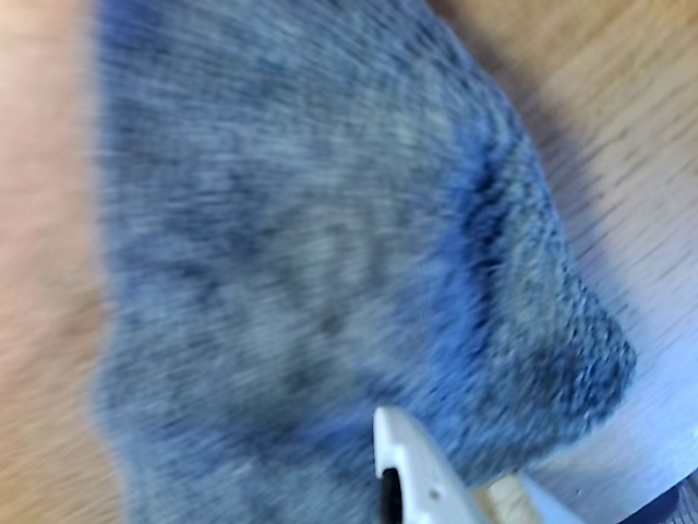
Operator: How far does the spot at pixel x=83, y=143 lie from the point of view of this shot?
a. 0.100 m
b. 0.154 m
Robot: a
